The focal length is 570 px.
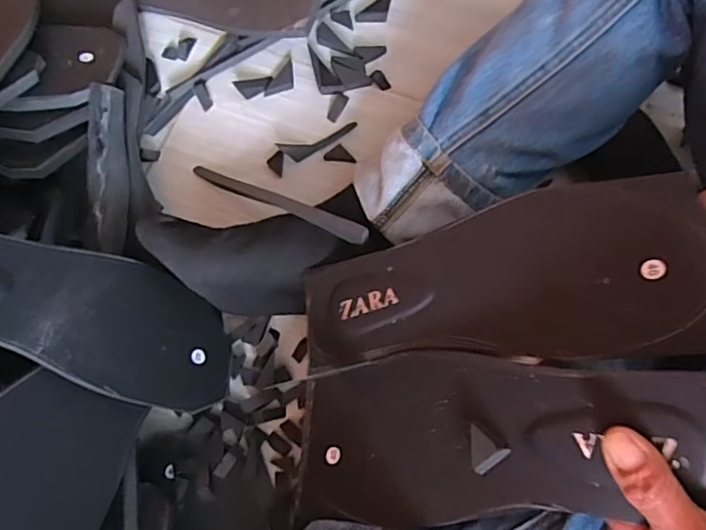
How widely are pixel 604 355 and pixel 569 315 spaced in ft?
0.090

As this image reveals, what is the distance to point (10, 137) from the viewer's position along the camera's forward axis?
1.485ft

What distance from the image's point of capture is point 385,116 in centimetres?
52.5

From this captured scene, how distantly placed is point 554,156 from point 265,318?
0.859 feet

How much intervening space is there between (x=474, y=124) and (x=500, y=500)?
0.838 feet

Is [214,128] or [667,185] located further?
[214,128]

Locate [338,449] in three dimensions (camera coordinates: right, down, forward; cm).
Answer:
(-1.0, 12.1, 37.0)

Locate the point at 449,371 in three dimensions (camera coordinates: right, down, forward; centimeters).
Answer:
(5.7, 6.3, 33.4)

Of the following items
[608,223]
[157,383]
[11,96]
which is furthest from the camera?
[11,96]

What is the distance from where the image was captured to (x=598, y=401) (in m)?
0.275

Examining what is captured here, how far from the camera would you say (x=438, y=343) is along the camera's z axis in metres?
0.353

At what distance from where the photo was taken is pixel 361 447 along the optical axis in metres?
0.361

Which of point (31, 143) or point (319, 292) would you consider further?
point (31, 143)

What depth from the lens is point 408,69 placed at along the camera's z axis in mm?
535

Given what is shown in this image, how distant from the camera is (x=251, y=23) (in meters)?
0.518

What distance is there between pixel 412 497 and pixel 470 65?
12.28 inches

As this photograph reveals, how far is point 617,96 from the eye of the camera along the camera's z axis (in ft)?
1.336

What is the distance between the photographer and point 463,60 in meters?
0.443

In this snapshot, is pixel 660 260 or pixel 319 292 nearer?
pixel 660 260

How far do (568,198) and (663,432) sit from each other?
13.4 cm

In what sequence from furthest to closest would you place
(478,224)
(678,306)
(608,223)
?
(478,224) > (608,223) > (678,306)

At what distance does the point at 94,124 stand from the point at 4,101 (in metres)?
0.067

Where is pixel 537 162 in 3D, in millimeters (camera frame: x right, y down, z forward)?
(139, -77, 427)
